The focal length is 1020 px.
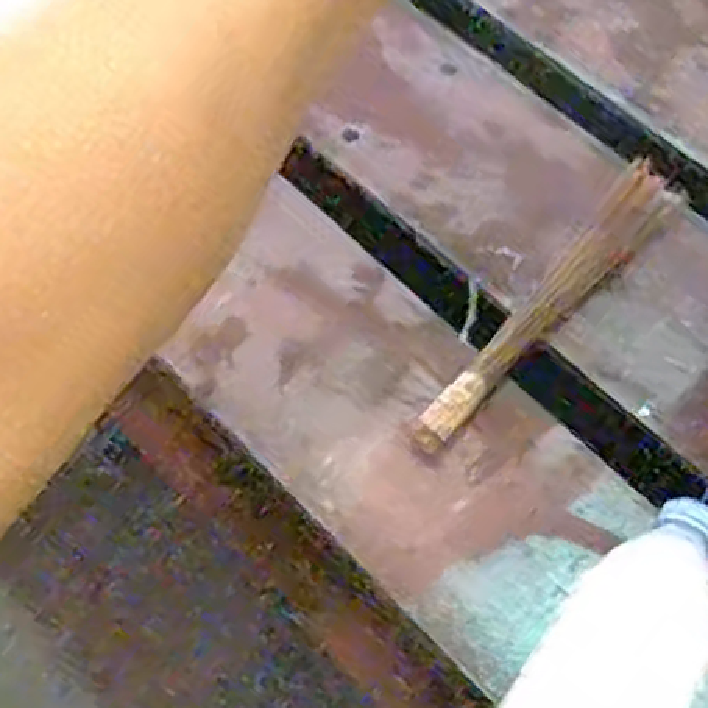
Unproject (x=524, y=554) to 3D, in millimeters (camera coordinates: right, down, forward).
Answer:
(98, 115, 573)

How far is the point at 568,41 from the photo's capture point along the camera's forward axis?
80.7 centimetres

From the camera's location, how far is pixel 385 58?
2.478 feet

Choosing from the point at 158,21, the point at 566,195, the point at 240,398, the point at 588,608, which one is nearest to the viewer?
the point at 158,21

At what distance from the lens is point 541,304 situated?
0.632 m

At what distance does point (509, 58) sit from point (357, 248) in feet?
0.717

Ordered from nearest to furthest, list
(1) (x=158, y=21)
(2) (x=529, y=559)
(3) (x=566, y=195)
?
(1) (x=158, y=21), (2) (x=529, y=559), (3) (x=566, y=195)

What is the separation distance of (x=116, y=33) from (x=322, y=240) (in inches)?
16.62

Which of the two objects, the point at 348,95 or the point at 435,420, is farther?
the point at 348,95

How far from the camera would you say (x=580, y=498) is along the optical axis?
590mm

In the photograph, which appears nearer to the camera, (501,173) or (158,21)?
(158,21)

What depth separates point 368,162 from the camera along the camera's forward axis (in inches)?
29.24

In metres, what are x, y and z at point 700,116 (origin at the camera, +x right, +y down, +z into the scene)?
(0.266, -0.182, 0.779)

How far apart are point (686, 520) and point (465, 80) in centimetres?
40.7

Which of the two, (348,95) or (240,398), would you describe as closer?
(240,398)

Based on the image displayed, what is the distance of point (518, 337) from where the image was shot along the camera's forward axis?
0.632 meters

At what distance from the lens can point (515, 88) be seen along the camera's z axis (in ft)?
2.513

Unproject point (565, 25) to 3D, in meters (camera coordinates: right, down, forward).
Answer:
(0.166, -0.254, 0.808)

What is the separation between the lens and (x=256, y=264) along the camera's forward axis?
0.651m

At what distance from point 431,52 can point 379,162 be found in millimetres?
93

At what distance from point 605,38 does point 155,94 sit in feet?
2.065

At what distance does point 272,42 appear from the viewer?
0.887ft

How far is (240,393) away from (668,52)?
0.435 meters
